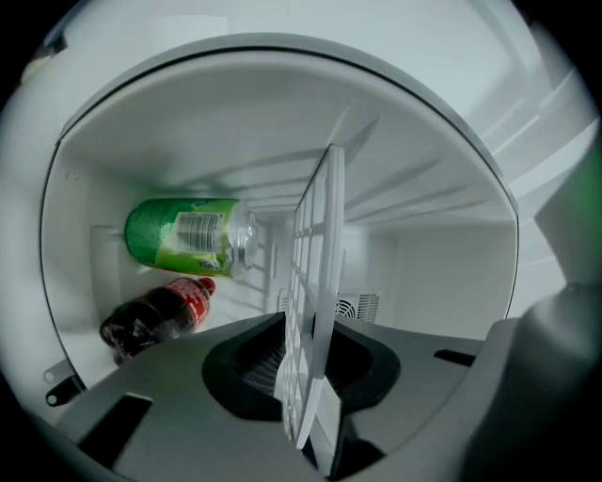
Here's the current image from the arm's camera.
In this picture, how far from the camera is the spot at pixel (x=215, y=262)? 8 cm.
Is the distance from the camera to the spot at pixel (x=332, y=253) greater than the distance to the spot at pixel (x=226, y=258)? No.
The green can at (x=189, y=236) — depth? 8 cm.
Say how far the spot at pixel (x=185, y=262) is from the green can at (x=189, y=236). 2 cm.
